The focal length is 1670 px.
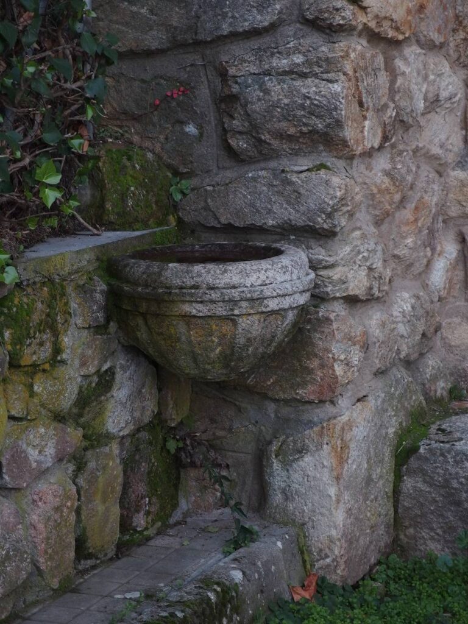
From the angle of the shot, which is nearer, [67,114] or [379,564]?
[67,114]

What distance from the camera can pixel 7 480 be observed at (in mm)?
4059

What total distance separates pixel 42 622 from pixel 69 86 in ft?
4.83

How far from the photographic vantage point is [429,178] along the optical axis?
6109 mm

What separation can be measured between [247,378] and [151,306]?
3.13 ft

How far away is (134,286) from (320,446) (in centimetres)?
100

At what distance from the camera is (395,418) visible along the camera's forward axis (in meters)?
5.68

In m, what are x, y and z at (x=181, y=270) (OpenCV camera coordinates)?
(-0.13, -0.11, 4.29)

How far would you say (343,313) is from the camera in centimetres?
517

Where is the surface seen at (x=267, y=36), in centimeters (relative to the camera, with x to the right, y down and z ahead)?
(10, -83, 505)

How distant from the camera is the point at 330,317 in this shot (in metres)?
5.07

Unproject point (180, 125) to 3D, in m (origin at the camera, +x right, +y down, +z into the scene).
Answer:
(-0.17, -0.61, 5.45)

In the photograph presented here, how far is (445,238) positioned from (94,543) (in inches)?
94.5

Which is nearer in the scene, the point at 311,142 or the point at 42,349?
the point at 42,349

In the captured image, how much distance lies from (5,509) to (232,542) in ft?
3.65

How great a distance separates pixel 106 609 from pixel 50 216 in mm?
1161

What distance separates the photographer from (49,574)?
4.32 m

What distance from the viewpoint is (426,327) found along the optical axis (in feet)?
20.3

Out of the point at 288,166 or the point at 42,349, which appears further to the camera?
the point at 288,166

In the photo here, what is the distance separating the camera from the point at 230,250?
204 inches

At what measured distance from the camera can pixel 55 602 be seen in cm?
429
